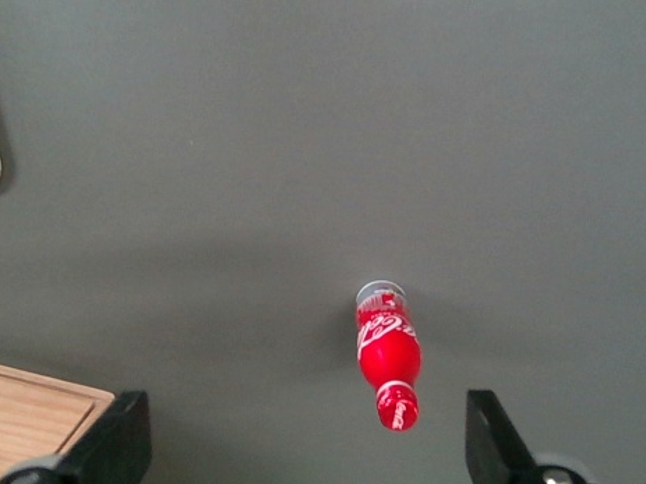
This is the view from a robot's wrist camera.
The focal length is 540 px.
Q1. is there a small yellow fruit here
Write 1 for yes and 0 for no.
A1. 0

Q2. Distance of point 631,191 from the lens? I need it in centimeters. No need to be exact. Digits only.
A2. 51

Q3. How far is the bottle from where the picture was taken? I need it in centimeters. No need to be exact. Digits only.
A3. 42

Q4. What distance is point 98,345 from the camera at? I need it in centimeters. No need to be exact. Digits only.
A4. 56

